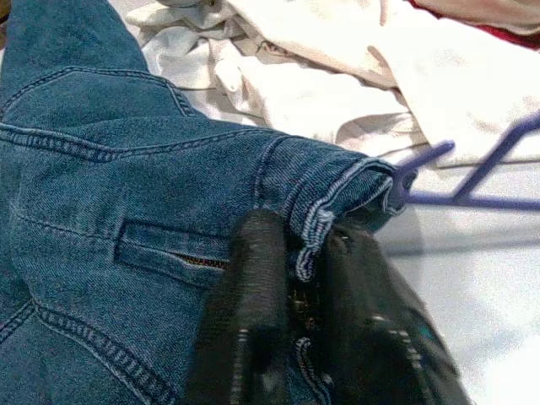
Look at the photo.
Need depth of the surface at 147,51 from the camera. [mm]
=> 373 mm
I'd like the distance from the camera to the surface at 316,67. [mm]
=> 299 mm
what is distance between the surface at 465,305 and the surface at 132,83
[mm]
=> 238 mm
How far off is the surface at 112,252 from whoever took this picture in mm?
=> 133 mm
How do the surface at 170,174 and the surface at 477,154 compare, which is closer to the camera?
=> The surface at 170,174
